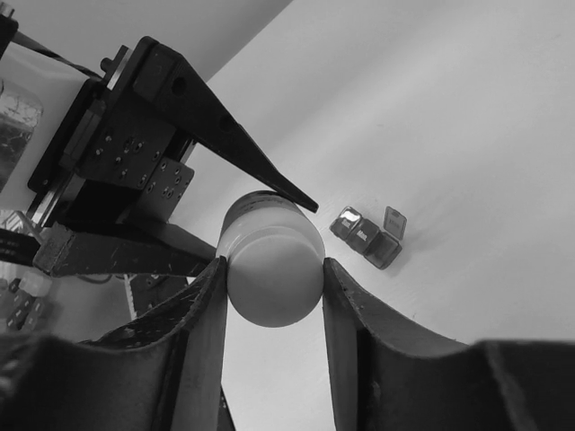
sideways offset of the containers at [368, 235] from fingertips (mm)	102 to the right
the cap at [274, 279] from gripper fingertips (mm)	14
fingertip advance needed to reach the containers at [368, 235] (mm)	174
